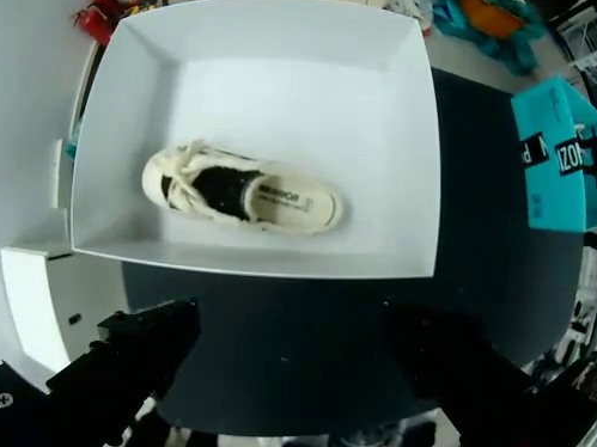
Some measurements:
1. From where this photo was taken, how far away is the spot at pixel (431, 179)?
The depth is 22.2 centimeters.
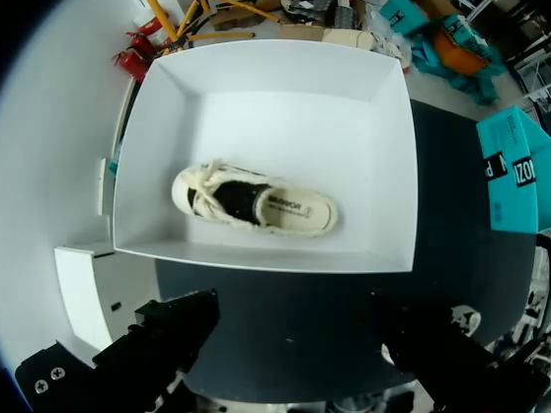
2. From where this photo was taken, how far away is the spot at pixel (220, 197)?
The depth is 29.2 centimeters.
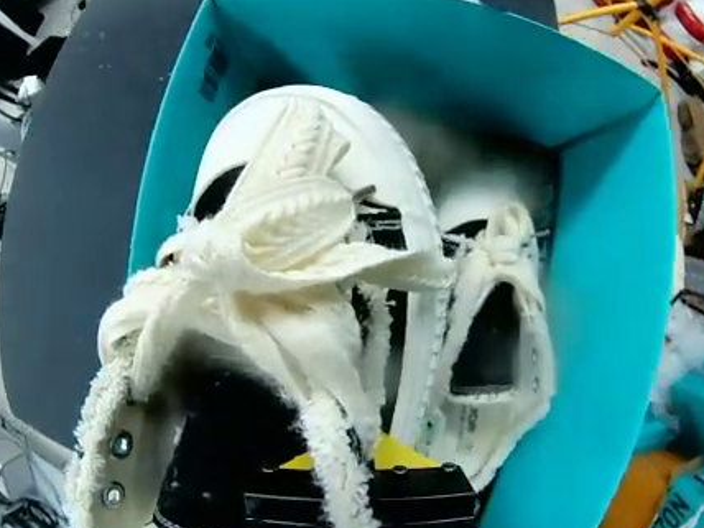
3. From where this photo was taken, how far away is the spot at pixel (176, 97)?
The depth is 14.7 centimeters.
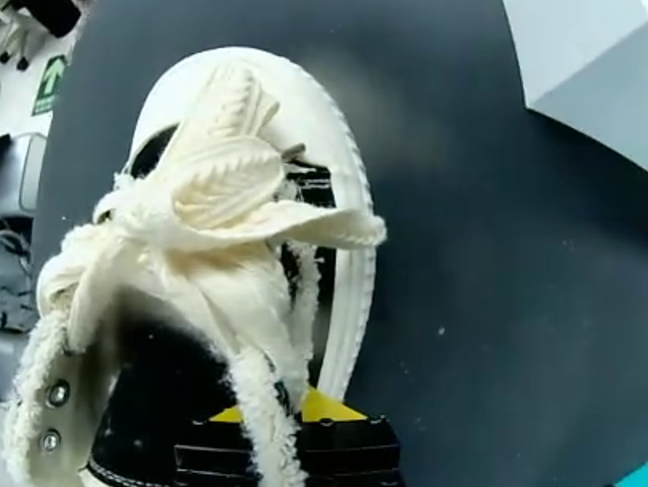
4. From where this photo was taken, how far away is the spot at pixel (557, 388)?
The depth is 19.9 centimeters.
